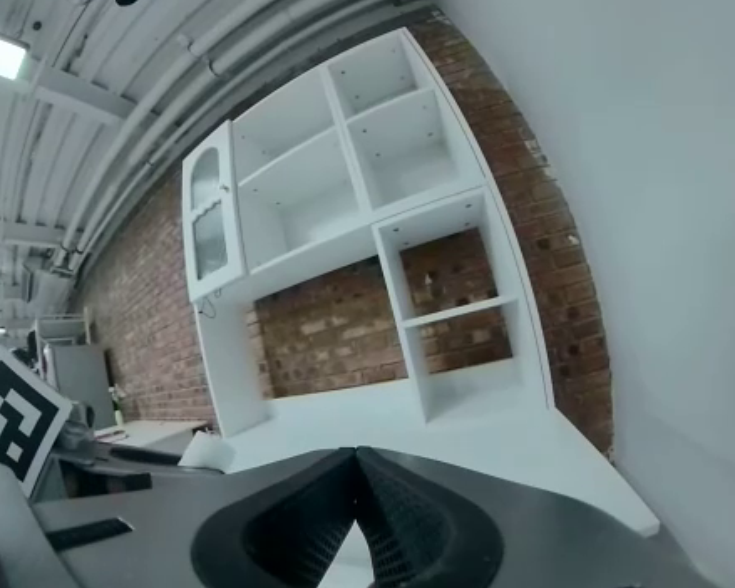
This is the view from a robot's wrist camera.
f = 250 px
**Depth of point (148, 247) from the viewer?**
roughly 143.7 cm

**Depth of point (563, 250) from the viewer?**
roughly 69.6 cm

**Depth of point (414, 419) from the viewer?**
roughly 57.6 cm

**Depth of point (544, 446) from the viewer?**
roughly 30.0 cm

